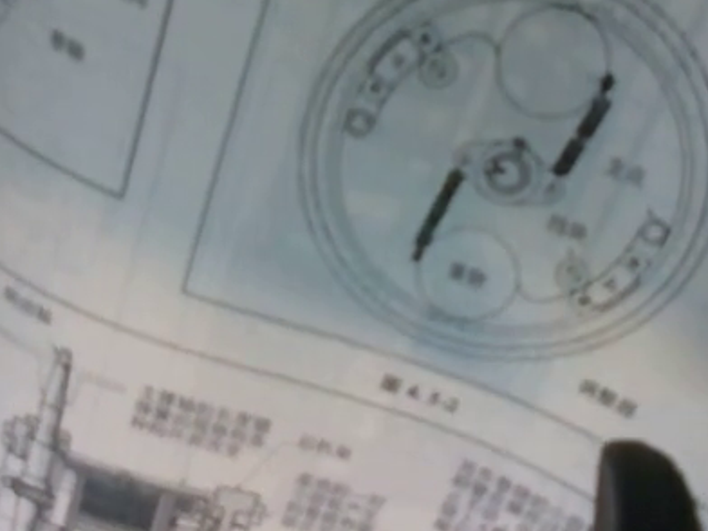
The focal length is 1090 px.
### Work out how far the book located at (508, 172) is from the camera's viewpoint. I need it in m.
~0.131 m.

### Work out how far point (560, 309) is from the camera's viewpoint. I need it in m.
~0.137 m.

### Work out how far point (188, 69) is from the camera's viewpoint. I need it in m.
~0.131 m.

### Work out how far point (369, 190) is from the camera's viewpoint. I need it in m.
~0.134 m.

### Work out how far point (663, 103) is from the camera's viewpoint. I need it in m.
~0.124 m.

### Work out how far point (607, 190) is from the camera's viewpoint. I need it in m.
~0.129 m.

### What distance is point (575, 62) from the camera at in m?
~0.124 m.

### Depth estimate for point (680, 103), please. I need it in m.
~0.123 m.

